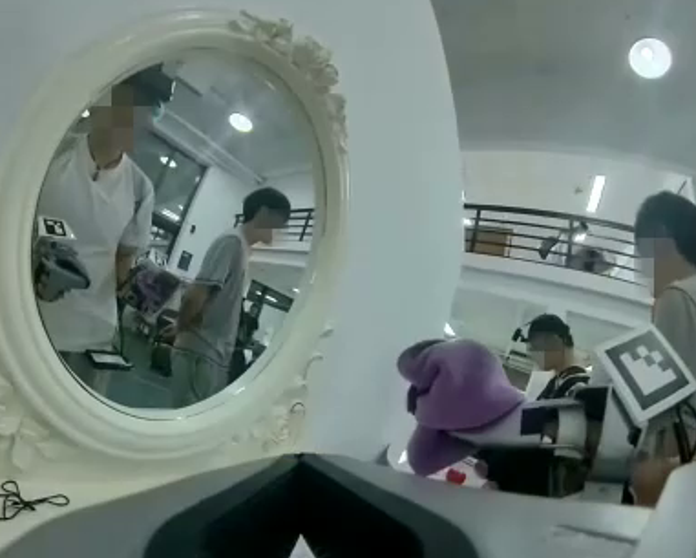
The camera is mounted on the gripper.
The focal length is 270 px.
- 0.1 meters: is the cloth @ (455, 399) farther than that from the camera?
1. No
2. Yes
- 2
